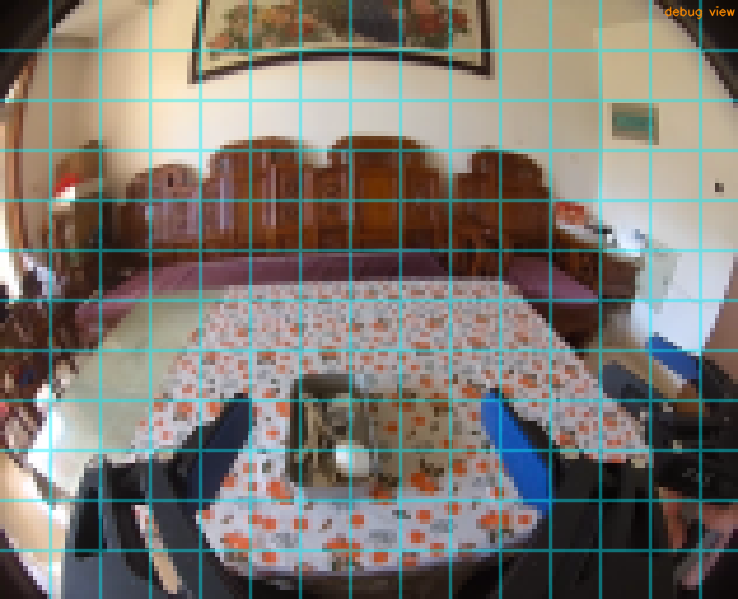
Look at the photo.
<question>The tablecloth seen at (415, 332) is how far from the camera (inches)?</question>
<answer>26.8</answer>
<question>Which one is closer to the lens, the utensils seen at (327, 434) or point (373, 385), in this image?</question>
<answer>utensils seen at (327, 434)</answer>
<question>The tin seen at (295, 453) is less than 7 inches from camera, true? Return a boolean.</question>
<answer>false</answer>
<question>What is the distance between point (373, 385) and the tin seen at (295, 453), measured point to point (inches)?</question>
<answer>8.3</answer>
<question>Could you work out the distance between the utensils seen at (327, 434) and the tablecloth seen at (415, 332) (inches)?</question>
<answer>14.0</answer>
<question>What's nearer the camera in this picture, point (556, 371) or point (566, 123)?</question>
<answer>point (556, 371)</answer>
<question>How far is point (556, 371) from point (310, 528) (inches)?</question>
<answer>23.0</answer>
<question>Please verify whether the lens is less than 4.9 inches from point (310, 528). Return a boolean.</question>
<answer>false</answer>
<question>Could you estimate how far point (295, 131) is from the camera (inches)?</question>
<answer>51.0</answer>
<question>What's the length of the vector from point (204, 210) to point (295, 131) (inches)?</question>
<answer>27.4</answer>
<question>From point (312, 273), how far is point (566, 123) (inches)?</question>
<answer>77.3</answer>
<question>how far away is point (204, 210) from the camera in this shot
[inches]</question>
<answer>54.3</answer>
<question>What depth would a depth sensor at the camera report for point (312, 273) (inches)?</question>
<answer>50.0</answer>
